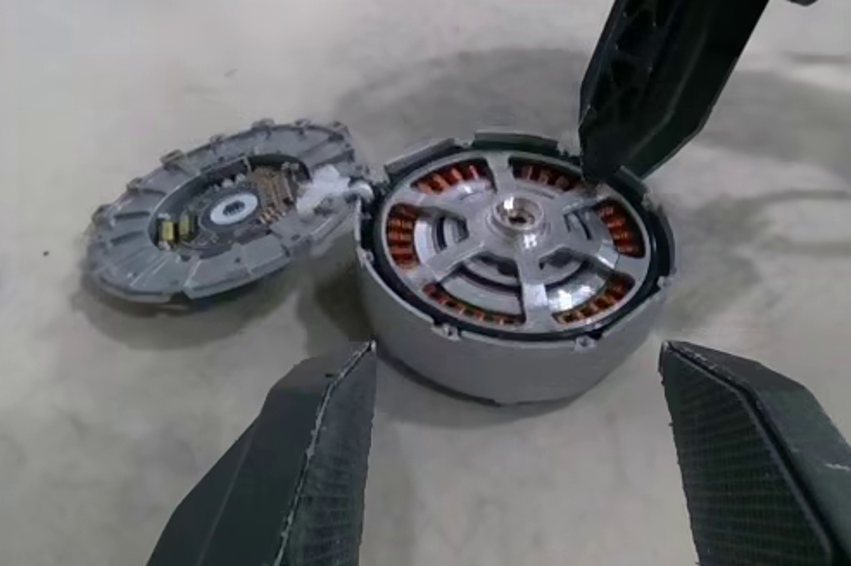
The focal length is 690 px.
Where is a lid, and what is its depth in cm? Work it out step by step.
Position in the image: (235, 207)
Opposite edges: (86, 262), (359, 164)
Span in the image = sqrt((359 - 86)^2 + (262 - 164)^2) = 290 px
Real span: about 8.4 cm
Depth = focal length * real span / span in the image = 690 * 8.4 / 290 = 20.0 cm
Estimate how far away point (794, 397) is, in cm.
7.8
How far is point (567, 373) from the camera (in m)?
0.164
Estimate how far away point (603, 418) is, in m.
0.173
